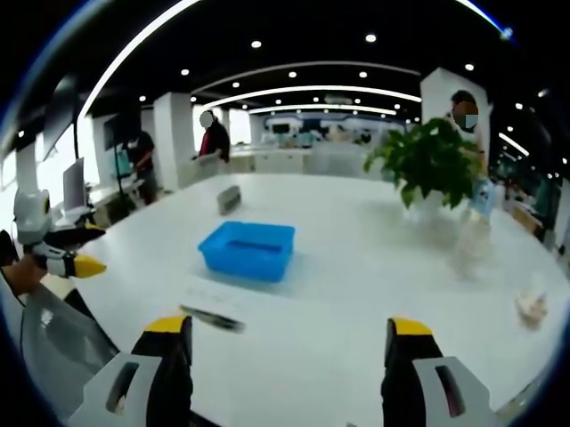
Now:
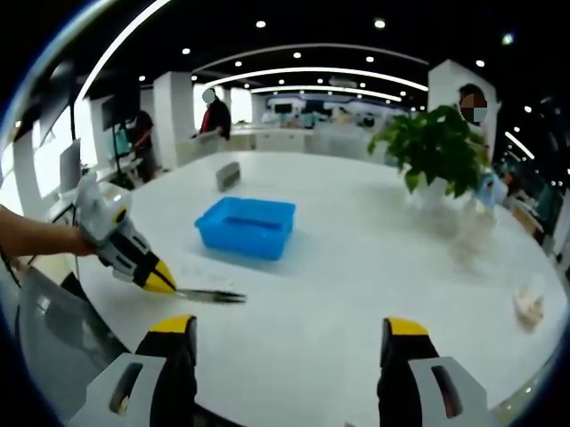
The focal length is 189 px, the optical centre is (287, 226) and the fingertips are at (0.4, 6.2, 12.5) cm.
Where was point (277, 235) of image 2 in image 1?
[278, 257]
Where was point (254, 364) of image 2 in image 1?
[257, 378]
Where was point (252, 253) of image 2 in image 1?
[254, 275]
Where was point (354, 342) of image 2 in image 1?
[355, 352]
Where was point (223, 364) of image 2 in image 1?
[226, 375]
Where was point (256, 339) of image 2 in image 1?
[259, 355]
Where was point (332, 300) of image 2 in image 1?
[333, 316]
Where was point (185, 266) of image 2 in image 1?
[189, 288]
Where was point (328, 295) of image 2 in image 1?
[328, 312]
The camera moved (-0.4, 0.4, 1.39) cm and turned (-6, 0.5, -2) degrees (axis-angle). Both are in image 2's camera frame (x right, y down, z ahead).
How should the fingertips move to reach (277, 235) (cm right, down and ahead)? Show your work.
Same point in image 1: (278, 257)
Lens distortion: small
With the camera's turn undone = (278, 257) rotated by (6, -0.5, 2) degrees = (276, 237)
Disparity in y = 237 - 235 = 2 px, too small to triangulate
Estimated depth ≈ 29.5 cm
Right of the camera = (x - centre x) · depth / focal length = (277 - 287) · 29.5 / 189 = -1.6 cm
Down from the camera = (y - centre y) · depth / focal length = (235 - 226) · 29.5 / 189 = 1.4 cm
From the fingertips = (right, down, depth) - fingertips = (-1.6, 1.4, 29.5) - (0.4, 6.2, 12.5) = (-2.0, -4.8, 17.0) cm
Between the fingers? no
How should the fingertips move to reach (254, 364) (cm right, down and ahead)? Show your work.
Same point in image 1: (257, 378)
Lens distortion: too large to triangulate
Estimated depth ≈ 17.3 cm
Right of the camera ≈ -3.8 cm
Down from the camera ≈ 15.9 cm
From the fingertips = (right, down, depth) - fingertips = (-3.8, 15.9, 17.3) - (0.4, 6.2, 12.5) = (-4.2, 9.7, 4.8) cm
Between the fingers? no
